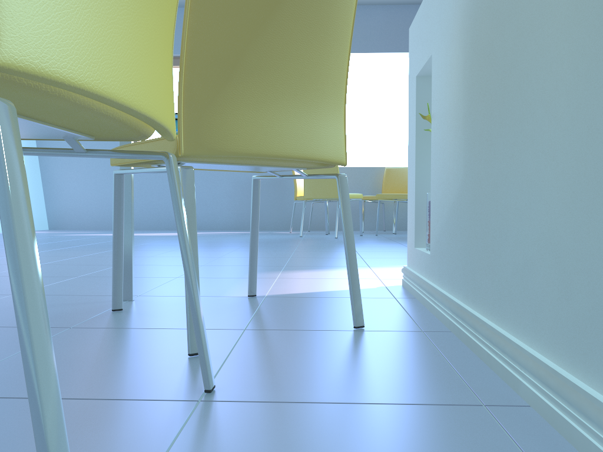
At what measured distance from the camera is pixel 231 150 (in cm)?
91

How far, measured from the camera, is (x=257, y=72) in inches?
36.7

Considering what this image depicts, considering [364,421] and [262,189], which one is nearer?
[364,421]

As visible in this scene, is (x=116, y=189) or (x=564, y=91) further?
(x=116, y=189)

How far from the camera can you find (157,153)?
0.67 metres

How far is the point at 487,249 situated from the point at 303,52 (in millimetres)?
486

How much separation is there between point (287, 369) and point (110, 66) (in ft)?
1.66

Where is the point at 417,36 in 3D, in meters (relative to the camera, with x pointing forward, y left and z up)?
(1.48, -0.33, 0.54)

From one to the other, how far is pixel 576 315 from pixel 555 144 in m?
0.20

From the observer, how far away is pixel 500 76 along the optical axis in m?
0.79

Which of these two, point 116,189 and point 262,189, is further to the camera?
point 262,189

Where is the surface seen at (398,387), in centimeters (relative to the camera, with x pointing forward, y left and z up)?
(71, -13, -22)

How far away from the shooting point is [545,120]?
63 cm

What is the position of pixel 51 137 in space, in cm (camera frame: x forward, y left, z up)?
(64, 31, 11)

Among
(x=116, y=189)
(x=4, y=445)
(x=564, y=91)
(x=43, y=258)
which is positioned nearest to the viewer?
(x=4, y=445)

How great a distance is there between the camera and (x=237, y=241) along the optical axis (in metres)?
3.94

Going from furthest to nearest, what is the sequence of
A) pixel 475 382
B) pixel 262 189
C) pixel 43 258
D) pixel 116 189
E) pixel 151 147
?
pixel 262 189
pixel 43 258
pixel 116 189
pixel 151 147
pixel 475 382

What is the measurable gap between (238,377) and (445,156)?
671 millimetres

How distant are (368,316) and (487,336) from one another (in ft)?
1.31

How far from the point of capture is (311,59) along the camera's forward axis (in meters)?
0.99

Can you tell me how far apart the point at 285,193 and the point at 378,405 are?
5.28 meters

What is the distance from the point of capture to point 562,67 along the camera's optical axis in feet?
1.93

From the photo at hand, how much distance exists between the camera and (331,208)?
587 centimetres
